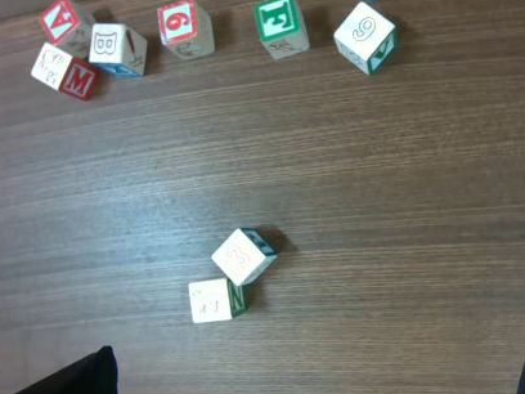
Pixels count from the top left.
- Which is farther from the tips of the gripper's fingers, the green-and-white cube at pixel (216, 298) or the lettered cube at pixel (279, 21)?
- the lettered cube
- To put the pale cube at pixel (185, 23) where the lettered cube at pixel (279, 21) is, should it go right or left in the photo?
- right
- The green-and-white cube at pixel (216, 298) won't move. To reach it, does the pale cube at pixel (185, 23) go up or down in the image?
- down
